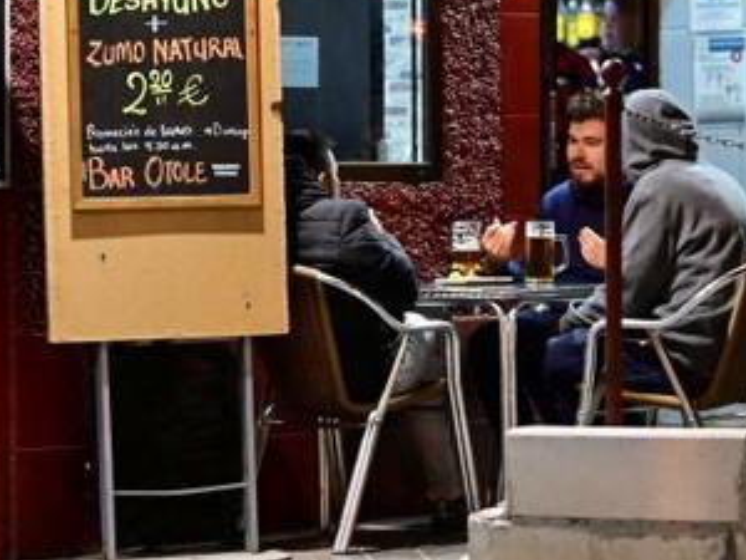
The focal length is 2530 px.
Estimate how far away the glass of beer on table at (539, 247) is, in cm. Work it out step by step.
Edges: (541, 219), (541, 283)
Real size ≈ 20.3 cm
Size in the image = 283 - 219 = 64 px
Distance = focal length × real size / size in the image = 2530 × 20.3 / 64 = 802.5 cm
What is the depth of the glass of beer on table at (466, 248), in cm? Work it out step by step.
Edges: (466, 219), (466, 278)
Real size ≈ 19.2 cm
Size in the image = 278 - 219 = 59 px
Distance = focal length × real size / size in the image = 2530 × 19.2 / 59 = 823.3 cm
